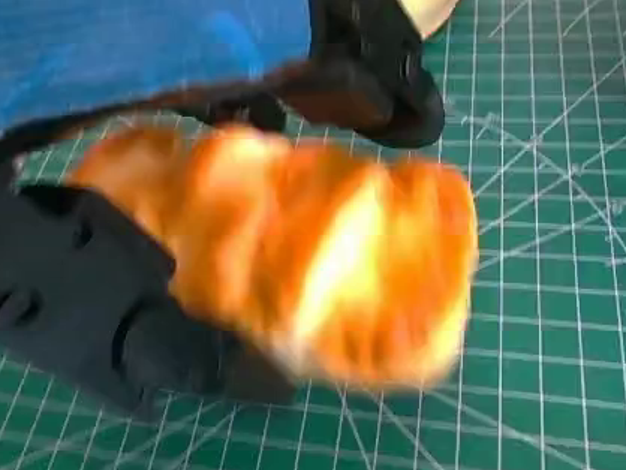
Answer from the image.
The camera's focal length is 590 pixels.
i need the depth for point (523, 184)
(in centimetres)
17.5 centimetres
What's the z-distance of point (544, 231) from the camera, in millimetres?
166 millimetres
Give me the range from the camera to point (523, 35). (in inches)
8.1 inches
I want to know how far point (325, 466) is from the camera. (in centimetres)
14.7 centimetres
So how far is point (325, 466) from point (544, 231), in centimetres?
8.7 centimetres
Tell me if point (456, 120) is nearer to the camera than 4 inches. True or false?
false
